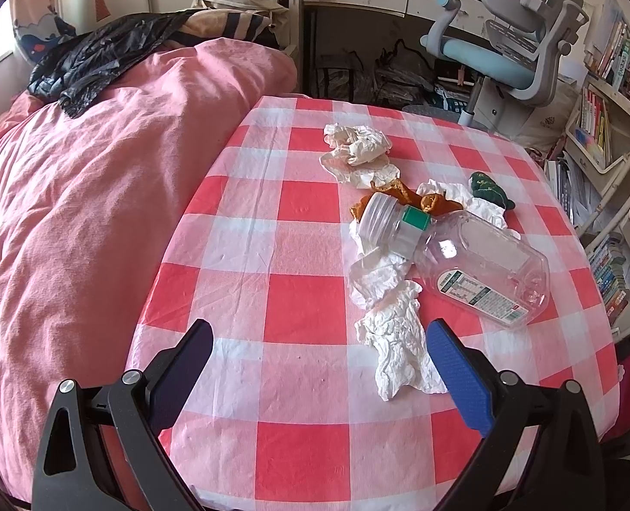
Operator: Who's farther from the camera here, the spot at pixel column 303, row 456 or the spot at pixel column 493, row 248?
Robot: When the spot at pixel column 303, row 456 and the spot at pixel column 493, row 248 are compared by camera distance, the farther is the spot at pixel column 493, row 248.
Operator: What is the distance between the camera and the crumpled white tissue at pixel column 400, row 351? (in cm)
Robot: From the lens, the crumpled white tissue at pixel column 400, row 351 is about 16.2 cm away.
Operator: Let me know the depth of the orange-brown scrap at pixel column 402, row 196. (in cm)
Robot: Relative to the camera, the orange-brown scrap at pixel column 402, row 196 sits at a depth of 20.0 cm.
Operator: Work out how far the spot at pixel column 298, row 275 is from the camera's viewpoint. (in cm)
Robot: As far as I can tell, the spot at pixel column 298, row 275 is 19.8 cm from the camera.
Operator: Give me the depth of the red-and-white checked table at pixel column 311, row 303. (in cm)
Robot: From the lens, the red-and-white checked table at pixel column 311, row 303 is about 18.6 cm away.
Operator: Depth check: which is nearer the camera, the spot at pixel column 351, row 380 or the spot at pixel column 451, row 166?
Robot: Of the spot at pixel column 351, row 380 and the spot at pixel column 451, row 166, the camera is closer to the spot at pixel column 351, row 380.
Operator: How far off is the spot at pixel column 238, row 423 from whoever took this picture? (in cm)
Robot: The estimated depth of the spot at pixel column 238, row 423 from the camera is 13.5 cm.
